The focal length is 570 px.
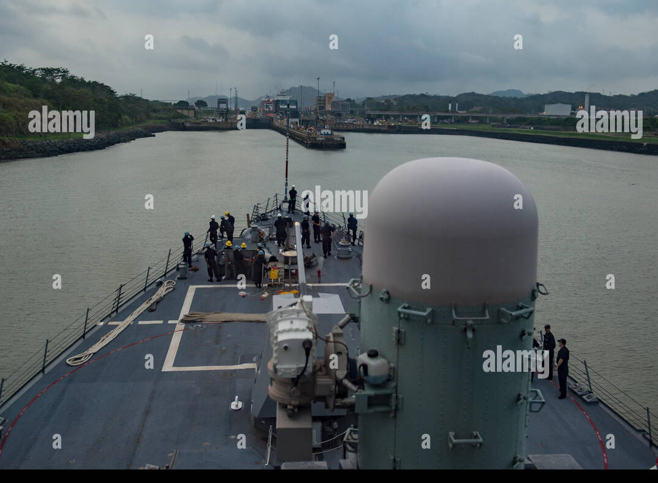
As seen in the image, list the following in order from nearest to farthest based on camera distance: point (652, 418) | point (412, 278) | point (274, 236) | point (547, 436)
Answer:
point (412, 278), point (547, 436), point (652, 418), point (274, 236)

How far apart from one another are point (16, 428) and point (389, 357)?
8.50 metres

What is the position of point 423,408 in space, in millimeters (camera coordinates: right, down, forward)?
(995, 1764, 6062)

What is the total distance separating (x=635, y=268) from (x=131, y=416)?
2726cm

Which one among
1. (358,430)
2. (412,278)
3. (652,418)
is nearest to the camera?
(412,278)

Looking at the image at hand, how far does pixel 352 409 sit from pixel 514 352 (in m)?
1.92

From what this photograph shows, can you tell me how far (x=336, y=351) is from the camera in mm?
6535

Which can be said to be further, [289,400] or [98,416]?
[98,416]

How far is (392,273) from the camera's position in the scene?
5.95m

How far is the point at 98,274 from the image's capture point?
28081 mm

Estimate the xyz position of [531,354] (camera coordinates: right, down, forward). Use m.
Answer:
(2.16, 1.21, 6.12)

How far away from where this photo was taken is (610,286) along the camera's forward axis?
1045 inches

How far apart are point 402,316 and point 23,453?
8.09m

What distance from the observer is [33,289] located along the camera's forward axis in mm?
26002

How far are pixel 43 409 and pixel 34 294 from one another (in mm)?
15458

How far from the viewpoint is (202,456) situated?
32.9ft

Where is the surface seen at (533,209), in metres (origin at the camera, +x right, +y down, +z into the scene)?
(2.12, -0.33, 5.91)

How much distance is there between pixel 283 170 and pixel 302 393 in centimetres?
6298

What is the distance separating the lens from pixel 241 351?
14.5m

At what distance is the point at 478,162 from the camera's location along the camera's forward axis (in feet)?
19.7

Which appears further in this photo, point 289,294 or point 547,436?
point 289,294

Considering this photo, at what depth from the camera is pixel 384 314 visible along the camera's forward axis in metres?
6.13
